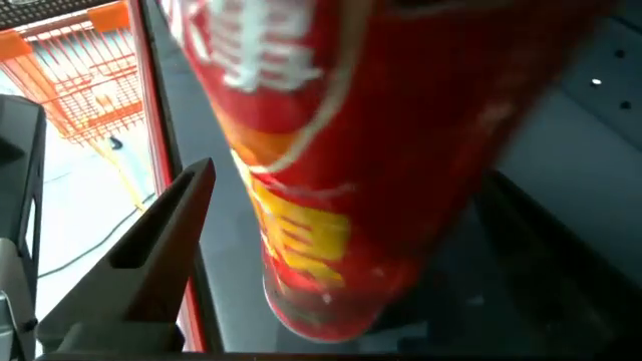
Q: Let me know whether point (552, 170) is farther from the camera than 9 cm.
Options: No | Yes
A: Yes
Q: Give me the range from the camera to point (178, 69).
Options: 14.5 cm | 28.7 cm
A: 28.7 cm
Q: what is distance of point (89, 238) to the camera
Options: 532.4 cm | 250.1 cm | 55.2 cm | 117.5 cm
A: 117.5 cm
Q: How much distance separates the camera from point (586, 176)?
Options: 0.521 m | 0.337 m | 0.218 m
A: 0.218 m
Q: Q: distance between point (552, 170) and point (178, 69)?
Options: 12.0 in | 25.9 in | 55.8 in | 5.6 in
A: 12.0 in
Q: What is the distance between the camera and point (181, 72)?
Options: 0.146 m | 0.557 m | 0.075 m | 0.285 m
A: 0.285 m
